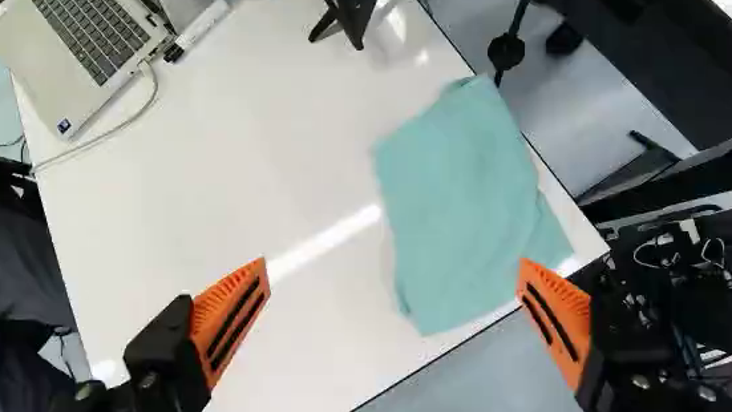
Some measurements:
Swinging the camera to the right, is the laptop lost from view earlier or later than the middle of the current shot?
earlier
Which side edge of the image is the laptop close to, left or right?
left
